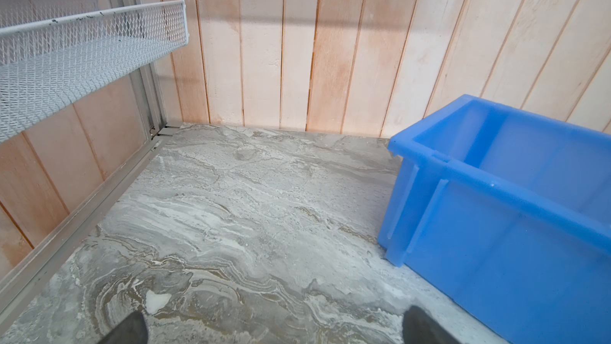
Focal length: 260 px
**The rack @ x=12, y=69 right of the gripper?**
No

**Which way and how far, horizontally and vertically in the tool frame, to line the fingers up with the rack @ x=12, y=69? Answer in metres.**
Move 0.143m to the left and 0.072m up.

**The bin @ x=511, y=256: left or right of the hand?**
right

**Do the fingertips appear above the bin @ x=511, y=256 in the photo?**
No.

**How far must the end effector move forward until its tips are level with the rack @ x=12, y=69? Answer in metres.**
About 0.091m, forward only.

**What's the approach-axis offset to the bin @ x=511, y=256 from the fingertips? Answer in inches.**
Estimated 2.6in.

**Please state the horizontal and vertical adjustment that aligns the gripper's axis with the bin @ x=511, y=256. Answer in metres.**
The gripper should go 0.157m to the right and 0.034m down.

